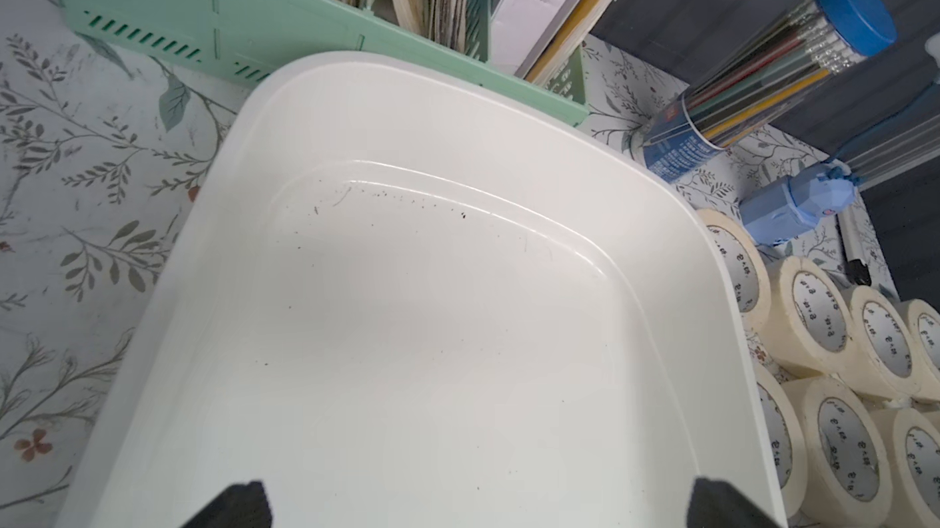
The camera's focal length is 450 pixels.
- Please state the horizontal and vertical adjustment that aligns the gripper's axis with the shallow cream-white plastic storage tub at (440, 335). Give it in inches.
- left by 0.8 inches and down by 3.8 inches
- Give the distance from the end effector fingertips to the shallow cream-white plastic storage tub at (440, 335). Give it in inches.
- around 8.1 inches
